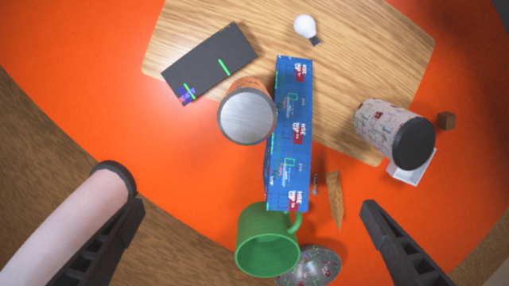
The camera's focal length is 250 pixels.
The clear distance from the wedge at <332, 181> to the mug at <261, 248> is 54 millimetres.
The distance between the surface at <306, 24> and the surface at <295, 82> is 77 millimetres.
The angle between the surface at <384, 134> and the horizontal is 90 degrees.
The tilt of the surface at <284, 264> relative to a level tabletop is 90 degrees.
